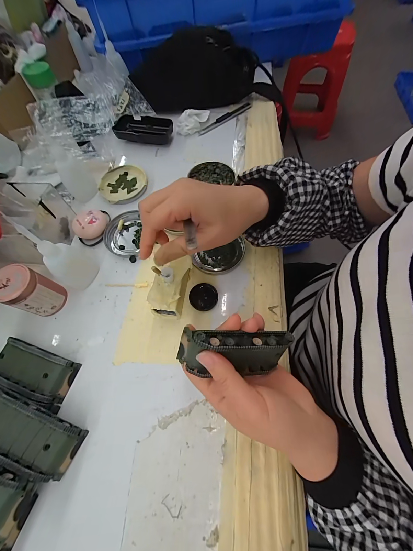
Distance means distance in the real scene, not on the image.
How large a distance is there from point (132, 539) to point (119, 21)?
771mm

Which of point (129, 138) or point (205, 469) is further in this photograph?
point (129, 138)

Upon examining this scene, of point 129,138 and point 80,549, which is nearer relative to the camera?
point 80,549

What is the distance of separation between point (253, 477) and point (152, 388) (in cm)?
12.6

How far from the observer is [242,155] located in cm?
38.6

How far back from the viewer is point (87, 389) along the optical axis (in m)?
0.244

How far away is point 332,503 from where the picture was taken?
0.180 m

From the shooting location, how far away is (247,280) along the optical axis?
28.5 cm

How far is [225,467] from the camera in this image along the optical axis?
0.676 feet

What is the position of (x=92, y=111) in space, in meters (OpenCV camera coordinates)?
(-0.219, -0.316, 0.417)

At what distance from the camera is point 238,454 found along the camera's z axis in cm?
20.9

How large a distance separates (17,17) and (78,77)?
0.444 ft

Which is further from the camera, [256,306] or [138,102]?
[138,102]

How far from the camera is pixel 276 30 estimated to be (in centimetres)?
46.2

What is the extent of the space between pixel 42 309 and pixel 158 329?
0.143m

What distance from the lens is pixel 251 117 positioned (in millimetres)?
421

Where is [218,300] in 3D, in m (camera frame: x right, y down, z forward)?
(0.016, 0.032, 0.278)

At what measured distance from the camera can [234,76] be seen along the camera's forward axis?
0.434 metres

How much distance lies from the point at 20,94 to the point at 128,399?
57.2cm

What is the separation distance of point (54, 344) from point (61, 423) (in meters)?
0.094

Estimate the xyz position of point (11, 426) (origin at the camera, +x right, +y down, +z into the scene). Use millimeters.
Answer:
(-187, 145, 208)
